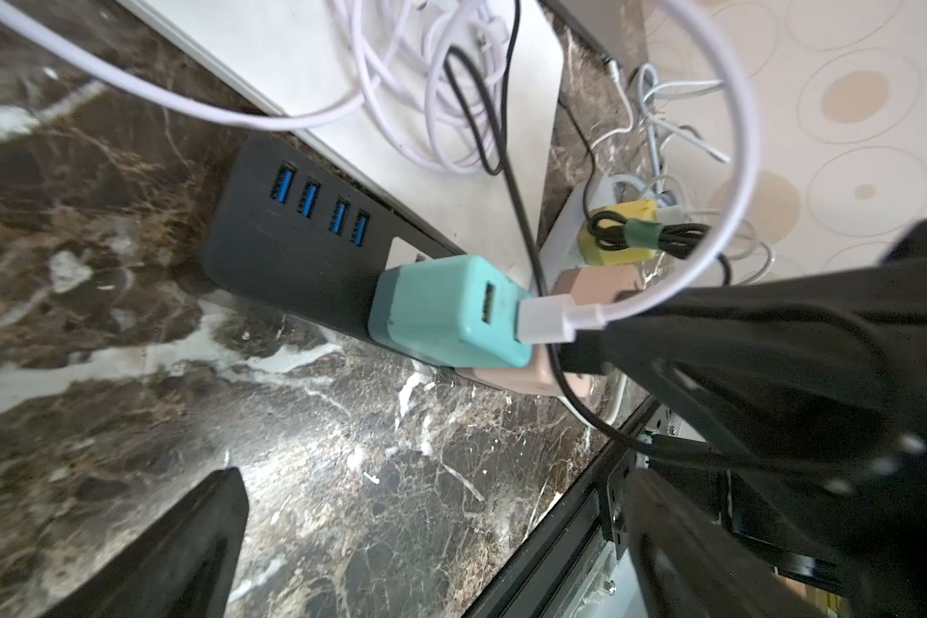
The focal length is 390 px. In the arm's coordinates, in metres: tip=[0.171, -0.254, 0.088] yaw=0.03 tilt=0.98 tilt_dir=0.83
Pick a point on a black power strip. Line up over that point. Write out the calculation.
Black power strip: at (302, 245)
Where the gripper would land: (284, 438)
Offset right in the image ≈ -0.013 m (measured parallel to the ground, though from here the point appears right of the landing spot)
Offset up in the image ≈ 0.063 m
Image right, in the arm's axes = (cos(yaw), sin(yaw)) = (cos(0.03), sin(0.03)) = (1.000, 0.030)
Image up, in the arm's axes = (-sin(yaw), cos(yaw)) = (-0.030, 1.000)
Move = offset right * image right + offset up * image up = -0.013 * (1.000, 0.030) + 0.063 * (-0.030, 1.000) = (-0.015, 0.063) m
Goal = tip + move = (0.171, -0.254) + (-0.015, 0.063) = (0.156, -0.191) m
Distance to move = sqrt((-0.015)^2 + 0.063^2) = 0.065 m
Lined up already (within 0.02 m)? 0.065 >= 0.02, so no
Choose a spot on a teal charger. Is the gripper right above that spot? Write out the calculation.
Teal charger: at (444, 303)
Where the gripper would land: (284, 438)
Offset right in the image ≈ 0.017 m
Offset up in the image ≈ 0.044 m
Image right, in the arm's axes = (cos(yaw), sin(yaw)) = (cos(0.03), sin(0.03)) = (1.000, 0.030)
Image up, in the arm's axes = (-sin(yaw), cos(yaw)) = (-0.030, 1.000)
Move = offset right * image right + offset up * image up = 0.017 * (1.000, 0.030) + 0.044 * (-0.030, 1.000) = (0.016, 0.045) m
Goal = tip + move = (0.171, -0.254) + (0.016, 0.045) = (0.187, -0.209) m
Distance to move = sqrt(0.016^2 + 0.045^2) = 0.048 m
Lined up (within 0.02 m)? 0.048 >= 0.02, so no
